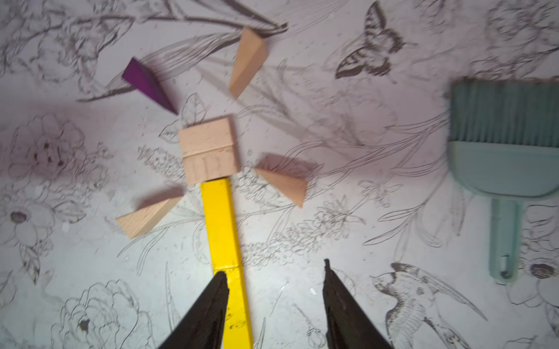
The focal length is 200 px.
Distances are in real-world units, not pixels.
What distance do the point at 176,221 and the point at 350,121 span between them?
0.757 ft

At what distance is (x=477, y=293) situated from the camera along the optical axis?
0.212 m

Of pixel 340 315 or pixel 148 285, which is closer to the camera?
pixel 340 315

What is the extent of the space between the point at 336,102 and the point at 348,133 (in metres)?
0.036

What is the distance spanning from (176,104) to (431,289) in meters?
0.351

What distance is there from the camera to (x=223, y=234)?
21.6 cm

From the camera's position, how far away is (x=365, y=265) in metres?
0.220

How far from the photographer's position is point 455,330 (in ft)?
0.699

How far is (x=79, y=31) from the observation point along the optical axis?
248mm

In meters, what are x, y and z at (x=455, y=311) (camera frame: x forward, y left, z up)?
(0.213, -0.197, -0.143)

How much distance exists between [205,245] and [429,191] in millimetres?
260

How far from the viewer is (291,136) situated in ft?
0.747

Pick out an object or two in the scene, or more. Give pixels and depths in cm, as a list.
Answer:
- green hand brush (502, 144): 20.3 cm
- yellow stem (222, 223): 21.6 cm
- beige square hub (209, 149): 21.9 cm
- purple wedge (149, 84): 20.9 cm

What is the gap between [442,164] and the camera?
0.216m

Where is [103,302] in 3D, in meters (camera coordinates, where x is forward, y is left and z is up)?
(0.241, 0.210, -0.151)

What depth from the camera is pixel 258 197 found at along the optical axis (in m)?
0.229

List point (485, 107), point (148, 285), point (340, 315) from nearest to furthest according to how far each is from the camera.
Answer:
1. point (340, 315)
2. point (485, 107)
3. point (148, 285)

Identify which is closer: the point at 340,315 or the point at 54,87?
the point at 340,315
